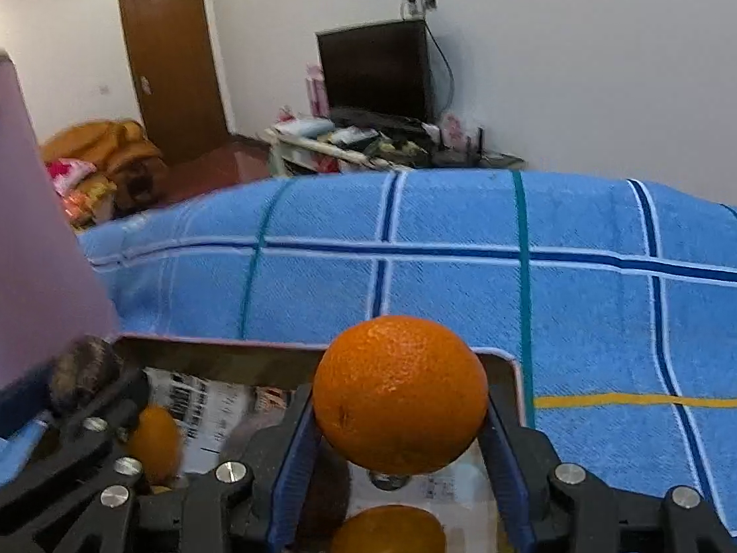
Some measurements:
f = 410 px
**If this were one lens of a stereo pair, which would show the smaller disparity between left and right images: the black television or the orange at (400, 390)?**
the black television

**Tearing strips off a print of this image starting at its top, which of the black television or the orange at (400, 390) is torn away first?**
the black television

